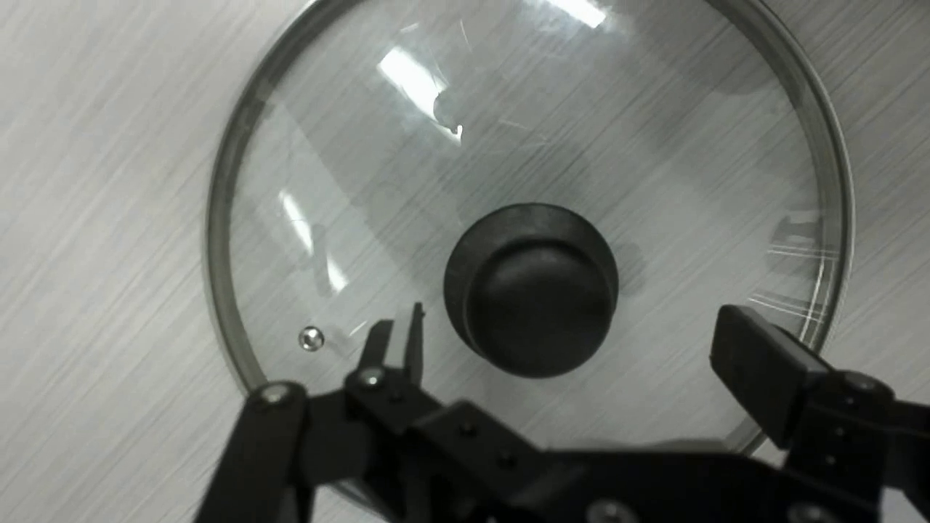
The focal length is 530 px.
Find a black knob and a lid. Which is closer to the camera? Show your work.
Black knob: at (531, 288), depth: about 15.6 cm
Lid: at (434, 111), depth: about 20.5 cm
Compare the depths: 15.6 < 20.5
Closer: black knob
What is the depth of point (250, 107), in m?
0.207
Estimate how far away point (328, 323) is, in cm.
23.0
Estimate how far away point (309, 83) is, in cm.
20.5
